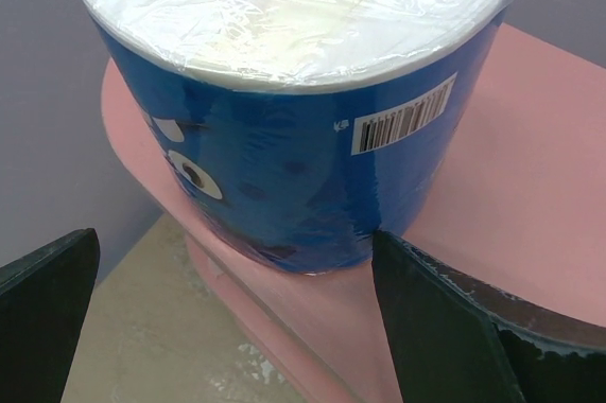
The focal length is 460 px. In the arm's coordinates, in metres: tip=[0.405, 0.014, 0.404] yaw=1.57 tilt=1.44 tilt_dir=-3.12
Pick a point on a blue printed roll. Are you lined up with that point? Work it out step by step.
Blue printed roll: at (298, 55)
Going straight down, the gripper lands at: (233, 238)
Error right in the picture ≈ 0.024 m
Error up in the picture ≈ 0.000 m
Picture right, in the arm's axes = (cos(yaw), sin(yaw)) = (cos(1.57), sin(1.57)) = (0.001, 1.000)
Picture up, in the arm's axes = (-sin(yaw), cos(yaw)) = (-1.000, 0.001)
Move = error right * picture right + error up * picture up = 0.024 * (0.001, 1.000) + 0.000 * (-1.000, 0.001) = (0.000, 0.024) m
Goal = tip + move = (0.405, 0.014) + (0.000, 0.024) = (0.405, 0.038) m
Distance to move = sqrt(0.000^2 + 0.024^2) = 0.024 m
Lined up (within 0.02 m)? 0.024 >= 0.02, so no
